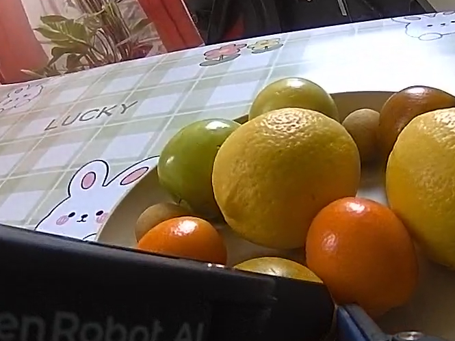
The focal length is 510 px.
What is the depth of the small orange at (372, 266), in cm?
17.7
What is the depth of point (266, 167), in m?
0.184
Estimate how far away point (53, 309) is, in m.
0.065
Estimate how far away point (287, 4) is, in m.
1.203
